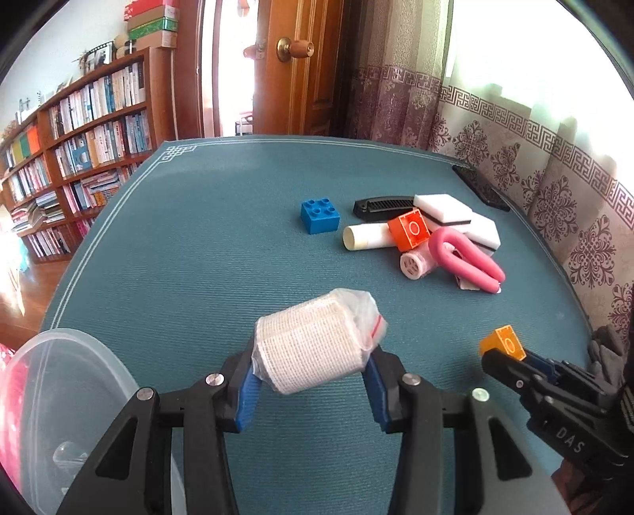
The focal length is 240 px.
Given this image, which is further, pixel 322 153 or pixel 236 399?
pixel 322 153

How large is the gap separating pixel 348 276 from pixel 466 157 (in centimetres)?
59.4

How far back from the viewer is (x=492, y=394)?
0.455 feet

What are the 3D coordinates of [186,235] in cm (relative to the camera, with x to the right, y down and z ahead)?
(-13.3, -3.8, 23.1)

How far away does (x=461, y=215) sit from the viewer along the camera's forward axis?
222 mm

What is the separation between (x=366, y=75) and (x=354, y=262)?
28.85 inches

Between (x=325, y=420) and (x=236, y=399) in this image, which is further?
(x=325, y=420)

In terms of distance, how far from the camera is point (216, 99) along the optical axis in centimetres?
115.8

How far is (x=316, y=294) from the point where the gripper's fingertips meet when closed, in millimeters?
68

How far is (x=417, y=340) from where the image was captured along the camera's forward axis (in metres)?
0.17

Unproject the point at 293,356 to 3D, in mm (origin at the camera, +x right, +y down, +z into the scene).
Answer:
(-7, 32, 88)

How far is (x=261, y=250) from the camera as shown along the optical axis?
224 millimetres

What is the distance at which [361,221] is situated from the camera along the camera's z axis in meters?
0.27

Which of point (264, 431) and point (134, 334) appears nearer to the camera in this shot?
point (264, 431)

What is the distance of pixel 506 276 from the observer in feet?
0.77

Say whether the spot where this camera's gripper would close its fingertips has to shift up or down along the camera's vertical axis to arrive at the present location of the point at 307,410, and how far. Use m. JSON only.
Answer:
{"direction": "down", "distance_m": 0.052}

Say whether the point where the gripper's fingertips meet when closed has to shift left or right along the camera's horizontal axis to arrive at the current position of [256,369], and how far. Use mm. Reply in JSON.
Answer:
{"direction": "left", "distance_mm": 22}

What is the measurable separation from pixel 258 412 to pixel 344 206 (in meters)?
0.24

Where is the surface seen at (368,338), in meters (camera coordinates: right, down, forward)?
(0.022, 0.027, 0.093)

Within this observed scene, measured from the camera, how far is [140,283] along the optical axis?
185 mm

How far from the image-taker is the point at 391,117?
0.56 metres

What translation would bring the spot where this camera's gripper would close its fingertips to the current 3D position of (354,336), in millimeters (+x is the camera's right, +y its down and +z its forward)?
(16, -10, -40)

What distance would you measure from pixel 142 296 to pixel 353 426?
19.6cm

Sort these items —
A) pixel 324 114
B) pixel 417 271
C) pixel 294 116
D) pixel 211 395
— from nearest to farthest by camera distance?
1. pixel 211 395
2. pixel 417 271
3. pixel 294 116
4. pixel 324 114

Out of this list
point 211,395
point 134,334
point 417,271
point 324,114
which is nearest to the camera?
point 211,395

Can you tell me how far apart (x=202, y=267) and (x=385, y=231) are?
0.575 ft

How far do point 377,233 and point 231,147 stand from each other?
0.34 meters
